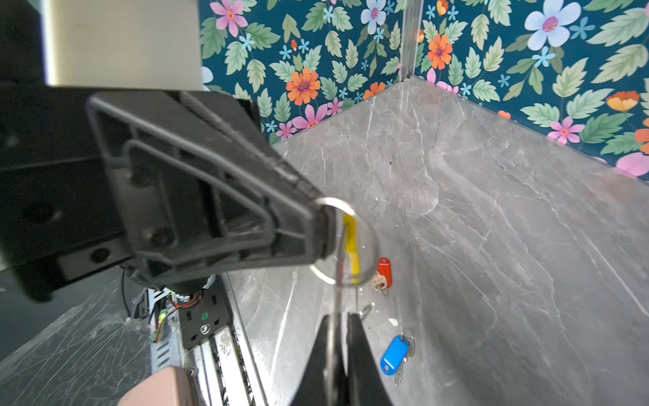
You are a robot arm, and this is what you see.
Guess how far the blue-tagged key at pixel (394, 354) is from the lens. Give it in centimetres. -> 29.9 centimeters
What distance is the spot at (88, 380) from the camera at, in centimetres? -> 32.3 centimeters
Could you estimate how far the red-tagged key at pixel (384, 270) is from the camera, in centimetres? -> 37.0 centimeters
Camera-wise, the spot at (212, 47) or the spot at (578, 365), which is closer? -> the spot at (578, 365)
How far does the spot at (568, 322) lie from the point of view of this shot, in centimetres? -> 30.4 centimeters
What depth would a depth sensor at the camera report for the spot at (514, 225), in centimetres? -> 39.6 centimeters
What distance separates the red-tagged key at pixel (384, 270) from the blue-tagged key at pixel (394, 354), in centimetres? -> 10.9 centimeters
